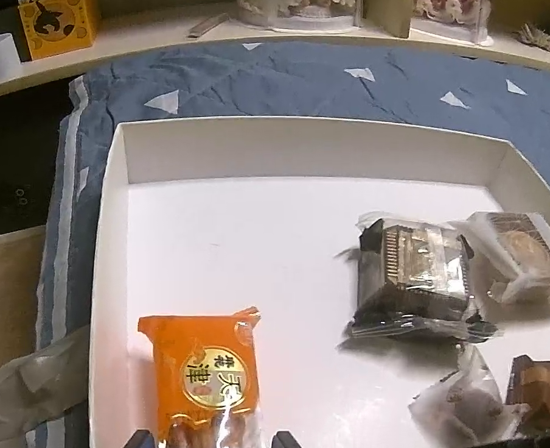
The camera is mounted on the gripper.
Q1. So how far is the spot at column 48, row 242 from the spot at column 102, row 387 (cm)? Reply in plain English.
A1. Straight-line distance, the spot at column 48, row 242 to the spot at column 102, row 387: 17.2 cm.

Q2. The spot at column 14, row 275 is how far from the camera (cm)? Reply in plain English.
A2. From the viewpoint of this photo, the spot at column 14, row 275 is 58.2 cm away.

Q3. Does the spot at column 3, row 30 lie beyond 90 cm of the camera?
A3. no

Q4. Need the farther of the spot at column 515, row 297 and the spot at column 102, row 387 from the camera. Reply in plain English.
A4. When the spot at column 515, row 297 and the spot at column 102, row 387 are compared by camera distance, the farther is the spot at column 515, row 297.

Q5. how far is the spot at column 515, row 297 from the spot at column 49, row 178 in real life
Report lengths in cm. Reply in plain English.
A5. The actual distance between the spot at column 49, row 178 and the spot at column 515, row 297 is close to 61.0 cm.

